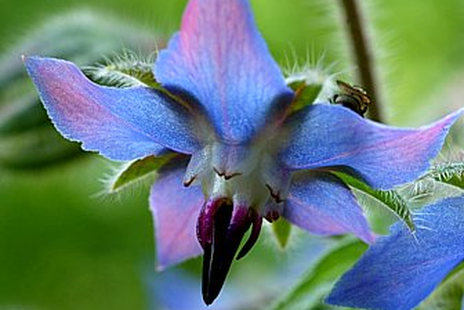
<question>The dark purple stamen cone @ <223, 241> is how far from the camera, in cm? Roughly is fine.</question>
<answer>9 centimetres</answer>
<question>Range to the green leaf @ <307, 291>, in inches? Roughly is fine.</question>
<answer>4 inches</answer>
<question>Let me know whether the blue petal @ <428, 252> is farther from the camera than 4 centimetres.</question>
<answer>Yes</answer>
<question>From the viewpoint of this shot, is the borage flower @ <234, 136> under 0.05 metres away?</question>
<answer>No</answer>
